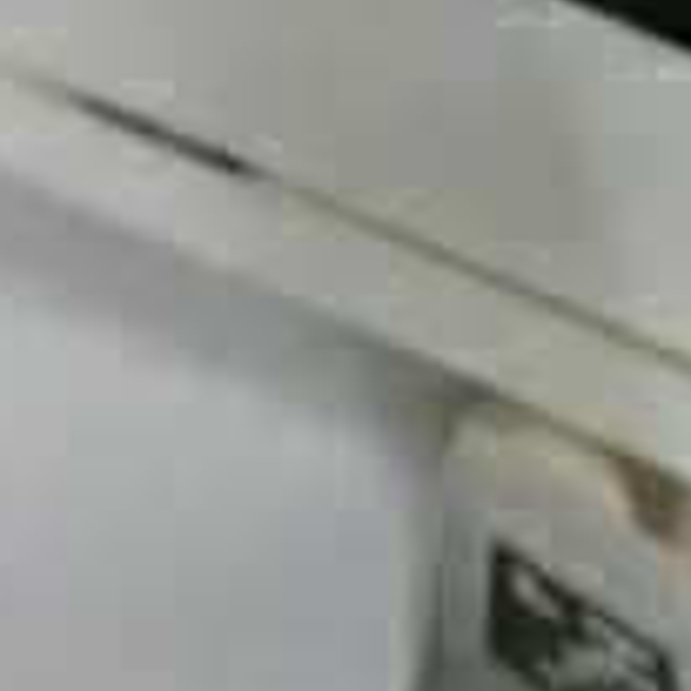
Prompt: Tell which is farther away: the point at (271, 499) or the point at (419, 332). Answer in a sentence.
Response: Of the point at (271, 499) and the point at (419, 332), the camera is farther from the point at (271, 499).

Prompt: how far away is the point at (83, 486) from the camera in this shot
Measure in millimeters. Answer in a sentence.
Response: The point at (83, 486) lies at roughly 168 mm from the camera.

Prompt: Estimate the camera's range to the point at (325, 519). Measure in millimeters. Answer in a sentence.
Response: From the lens, the point at (325, 519) is about 163 mm away.

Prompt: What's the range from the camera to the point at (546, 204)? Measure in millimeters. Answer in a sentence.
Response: From where the picture was taken, the point at (546, 204) is about 126 mm away.

